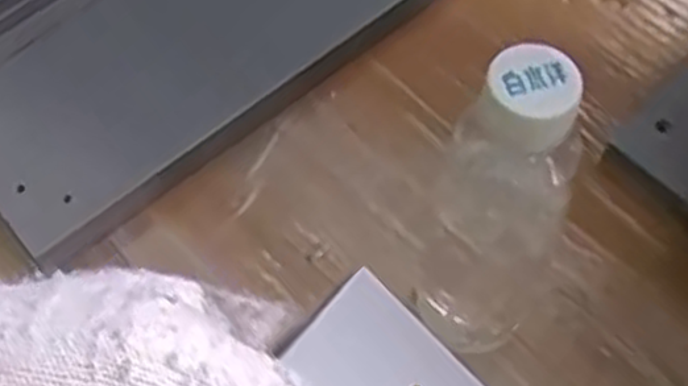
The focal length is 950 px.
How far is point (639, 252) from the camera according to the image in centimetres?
49.5

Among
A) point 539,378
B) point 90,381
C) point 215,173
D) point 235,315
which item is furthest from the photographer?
point 215,173

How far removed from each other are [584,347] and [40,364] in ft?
1.079

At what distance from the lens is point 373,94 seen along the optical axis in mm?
537

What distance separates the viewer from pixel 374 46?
545mm

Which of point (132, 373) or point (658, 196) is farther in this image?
point (658, 196)

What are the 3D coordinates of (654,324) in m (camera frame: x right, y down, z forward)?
(0.153, 0.065, 0.476)

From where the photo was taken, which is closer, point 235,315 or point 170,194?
point 235,315

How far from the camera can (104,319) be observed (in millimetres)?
196

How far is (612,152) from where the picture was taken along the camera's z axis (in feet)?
1.700

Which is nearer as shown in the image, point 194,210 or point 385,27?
point 194,210

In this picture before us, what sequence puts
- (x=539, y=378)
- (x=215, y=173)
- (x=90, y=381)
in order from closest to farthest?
(x=90, y=381) < (x=539, y=378) < (x=215, y=173)

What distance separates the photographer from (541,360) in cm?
46.1

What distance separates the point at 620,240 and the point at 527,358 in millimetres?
85

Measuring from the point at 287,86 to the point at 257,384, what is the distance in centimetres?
33.3

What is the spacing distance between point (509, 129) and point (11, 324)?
185mm

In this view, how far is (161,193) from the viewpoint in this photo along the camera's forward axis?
1.641 feet

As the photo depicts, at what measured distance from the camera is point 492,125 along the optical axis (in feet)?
1.066

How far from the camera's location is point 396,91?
541 millimetres

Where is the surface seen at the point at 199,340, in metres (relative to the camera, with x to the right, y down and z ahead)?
(-0.031, 0.032, 0.202)

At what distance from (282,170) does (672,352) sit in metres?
0.218

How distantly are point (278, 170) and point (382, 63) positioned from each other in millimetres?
89

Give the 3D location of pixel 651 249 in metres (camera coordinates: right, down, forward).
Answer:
(0.159, 0.029, 0.496)
